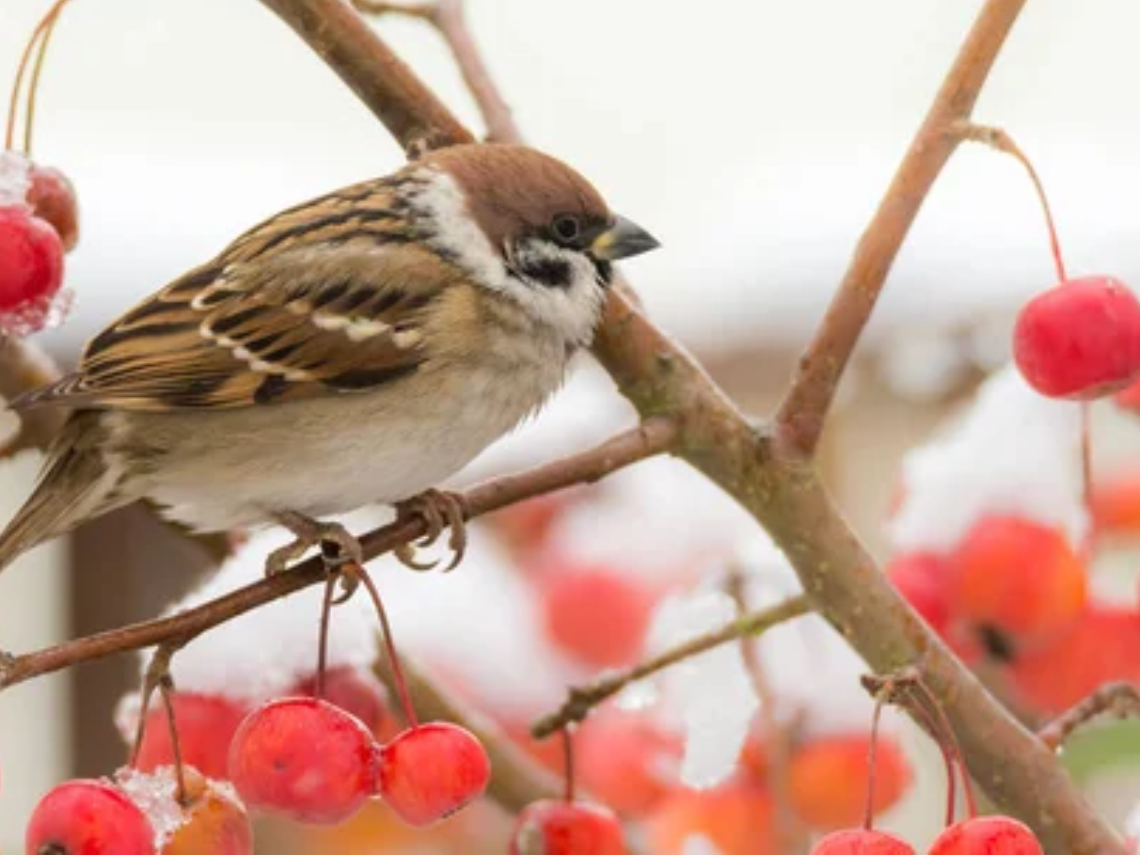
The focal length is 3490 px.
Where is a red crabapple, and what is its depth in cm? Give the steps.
Position in the image: (306, 760)
Opposite edges: (229, 746), (379, 777)
Size in the image = sqrt((379 - 229)^2 + (777 - 746)^2) = 153 px
True size: about 1.9 cm
Distance = focal length * true size / size in the image = 3490 * 1.9 / 153 = 43.3 cm
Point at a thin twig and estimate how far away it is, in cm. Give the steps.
Position in the image: (667, 661)
Opposite edges: (529, 729), (808, 599)
Size in the image = sqrt((808 - 529)^2 + (729 - 599)^2) = 308 px
True size: about 4.4 cm
Distance = focal length * true size / size in the image = 3490 * 4.4 / 308 = 49.9 cm
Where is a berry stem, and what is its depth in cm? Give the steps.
Position in the image: (385, 639)
Opposite edges: (359, 565), (416, 723)
Size in the image = sqrt((416 - 359)^2 + (723 - 565)^2) = 168 px
True size: about 2.2 cm
Distance = focal length * true size / size in the image = 3490 * 2.2 / 168 = 45.7 cm
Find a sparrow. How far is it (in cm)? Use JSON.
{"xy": [331, 359], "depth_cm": 57.1}
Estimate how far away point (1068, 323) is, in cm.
46.9
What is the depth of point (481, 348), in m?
0.581
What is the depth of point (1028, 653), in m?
0.535
